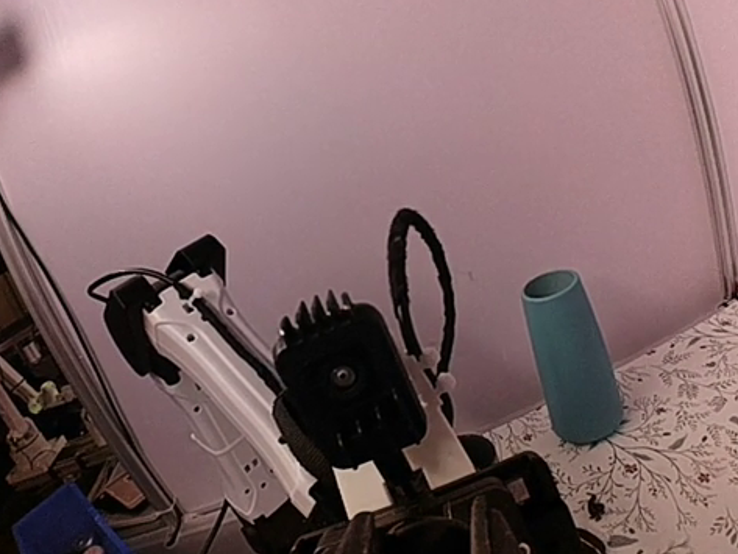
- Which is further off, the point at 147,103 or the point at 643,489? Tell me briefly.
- The more distant is the point at 147,103.
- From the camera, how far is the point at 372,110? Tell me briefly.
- It's about 664 millimeters away.
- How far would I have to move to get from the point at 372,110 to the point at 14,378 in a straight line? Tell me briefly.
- approx 1073 millimeters
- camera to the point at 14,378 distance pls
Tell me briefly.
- It's about 1090 millimeters away.
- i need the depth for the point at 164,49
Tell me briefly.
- I'd say 615 millimeters.
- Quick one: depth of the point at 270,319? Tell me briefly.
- Estimated at 721 millimeters.
